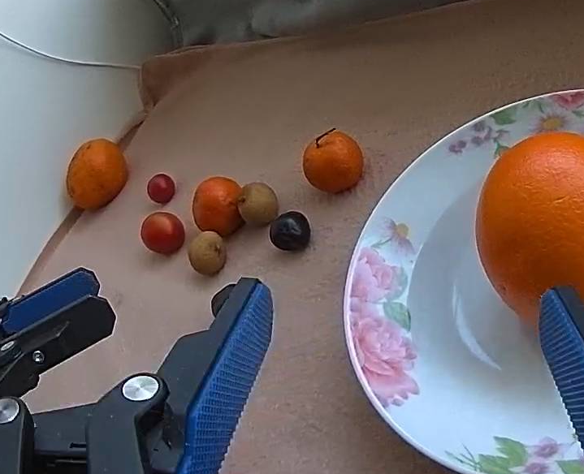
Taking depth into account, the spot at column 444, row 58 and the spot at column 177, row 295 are 24 cm apart.
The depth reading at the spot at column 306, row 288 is 27 cm.
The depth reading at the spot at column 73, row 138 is 51 cm.
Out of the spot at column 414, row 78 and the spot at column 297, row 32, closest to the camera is the spot at column 414, row 78.
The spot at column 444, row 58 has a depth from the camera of 32 cm.
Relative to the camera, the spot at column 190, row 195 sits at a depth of 41 cm.
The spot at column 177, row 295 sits 33 cm from the camera.
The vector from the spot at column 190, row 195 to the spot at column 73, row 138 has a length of 21 cm.
